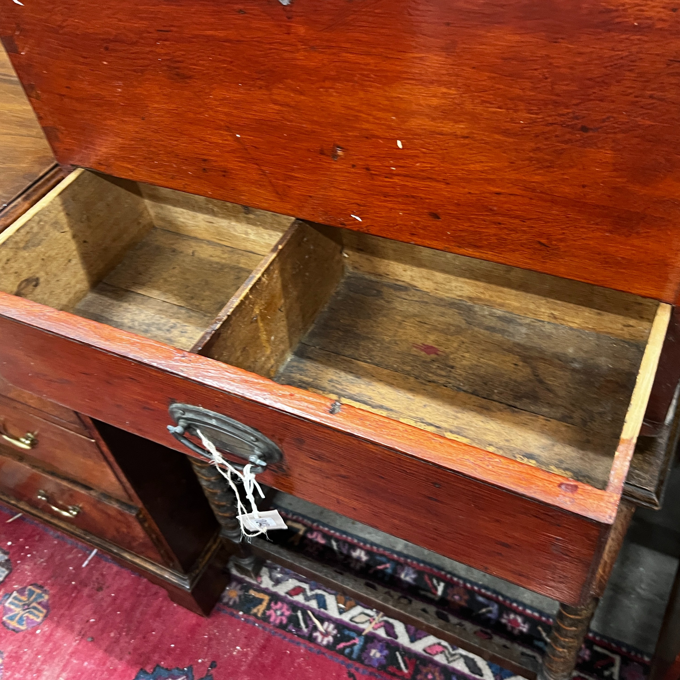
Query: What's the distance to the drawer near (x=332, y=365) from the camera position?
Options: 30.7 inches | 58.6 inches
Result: 30.7 inches
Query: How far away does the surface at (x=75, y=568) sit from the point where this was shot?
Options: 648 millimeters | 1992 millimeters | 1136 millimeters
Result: 1136 millimeters
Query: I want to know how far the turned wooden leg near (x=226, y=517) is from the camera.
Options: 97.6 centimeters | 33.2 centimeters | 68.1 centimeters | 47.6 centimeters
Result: 97.6 centimeters
